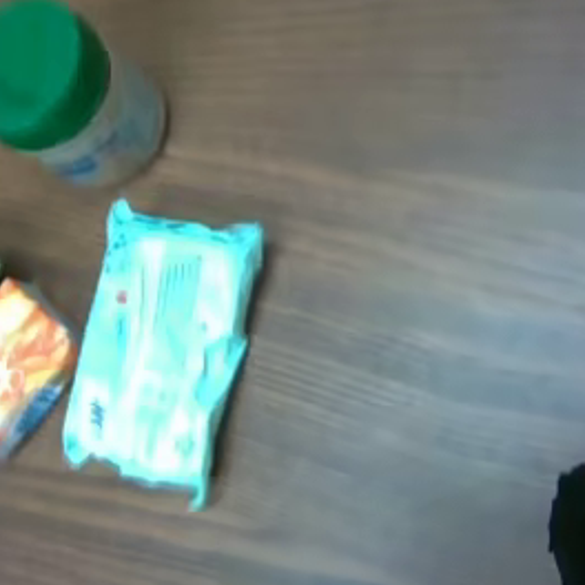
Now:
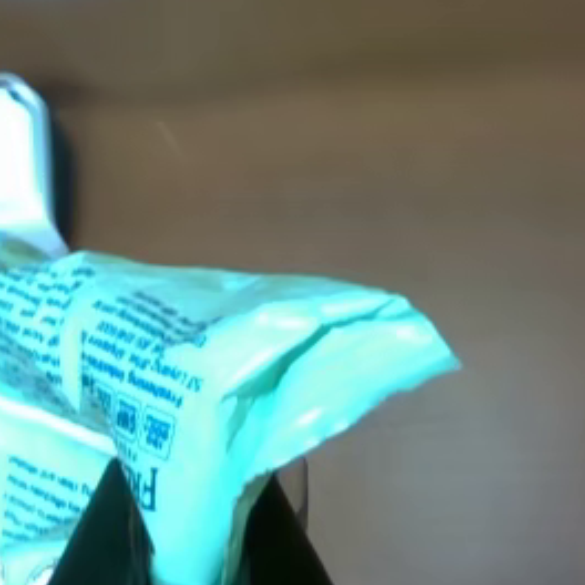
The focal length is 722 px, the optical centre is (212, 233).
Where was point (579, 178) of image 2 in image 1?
out of view
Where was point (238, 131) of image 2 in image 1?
out of view
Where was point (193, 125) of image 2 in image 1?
out of view
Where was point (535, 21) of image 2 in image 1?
out of view
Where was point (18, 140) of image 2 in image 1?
out of view
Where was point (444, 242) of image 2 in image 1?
out of view
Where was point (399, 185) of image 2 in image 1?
out of view
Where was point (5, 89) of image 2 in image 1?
out of view
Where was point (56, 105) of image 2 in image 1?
out of view
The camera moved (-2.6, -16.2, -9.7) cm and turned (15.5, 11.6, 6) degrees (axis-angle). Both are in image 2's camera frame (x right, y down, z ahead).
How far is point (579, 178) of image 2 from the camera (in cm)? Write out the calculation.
Match in image 1: out of view, so can't triangulate
Depth by eye ≈ 48.7 cm
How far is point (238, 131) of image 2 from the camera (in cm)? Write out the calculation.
Match in image 1: out of view, so can't triangulate
Depth by eye ≈ 57.6 cm
